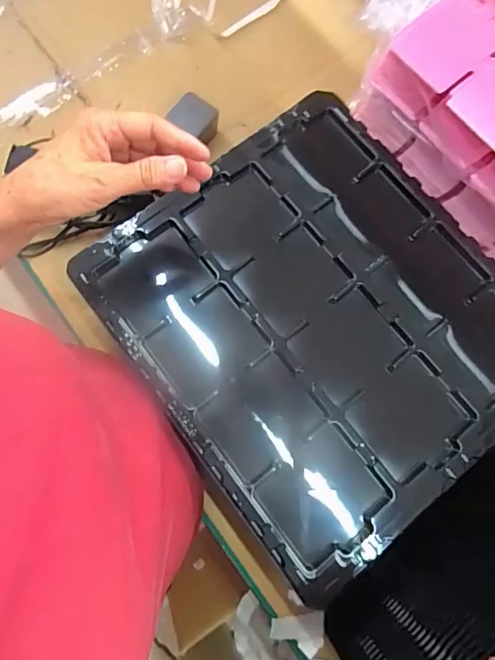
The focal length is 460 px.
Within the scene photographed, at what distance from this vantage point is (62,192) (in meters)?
0.288

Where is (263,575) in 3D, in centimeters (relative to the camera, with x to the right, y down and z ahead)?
(1.4, 26.6, 54.8)

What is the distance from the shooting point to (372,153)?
0.480m

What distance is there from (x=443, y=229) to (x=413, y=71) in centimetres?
16.3

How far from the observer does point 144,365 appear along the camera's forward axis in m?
0.426

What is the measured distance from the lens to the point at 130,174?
29.6cm

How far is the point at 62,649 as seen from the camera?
0.692 ft

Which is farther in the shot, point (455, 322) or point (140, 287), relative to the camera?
point (455, 322)

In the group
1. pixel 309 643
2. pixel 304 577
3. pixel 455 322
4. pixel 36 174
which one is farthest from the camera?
pixel 455 322

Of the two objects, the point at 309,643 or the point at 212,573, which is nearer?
the point at 309,643

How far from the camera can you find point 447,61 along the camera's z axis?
0.438 metres

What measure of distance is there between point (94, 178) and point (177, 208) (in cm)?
16.5

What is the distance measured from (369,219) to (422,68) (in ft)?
1.039

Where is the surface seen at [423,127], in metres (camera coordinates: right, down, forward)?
(0.193, -0.231, 0.508)

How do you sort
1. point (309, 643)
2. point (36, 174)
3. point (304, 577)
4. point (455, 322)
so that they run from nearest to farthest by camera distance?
point (36, 174), point (304, 577), point (309, 643), point (455, 322)

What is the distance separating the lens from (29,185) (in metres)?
0.285

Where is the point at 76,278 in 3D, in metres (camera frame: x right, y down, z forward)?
(-0.166, -0.053, 0.426)

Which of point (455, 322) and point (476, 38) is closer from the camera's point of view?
point (476, 38)

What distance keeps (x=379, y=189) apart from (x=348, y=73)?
178mm

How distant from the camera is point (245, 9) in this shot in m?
0.656

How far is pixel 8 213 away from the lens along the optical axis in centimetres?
29.2

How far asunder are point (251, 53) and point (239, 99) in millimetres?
73

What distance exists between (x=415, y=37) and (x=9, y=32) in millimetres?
589
